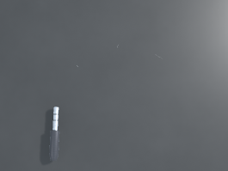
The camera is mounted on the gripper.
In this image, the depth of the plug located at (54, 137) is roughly 38.2 cm.
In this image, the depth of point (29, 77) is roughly 39.9 cm.
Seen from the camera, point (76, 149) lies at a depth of 39.6 cm.
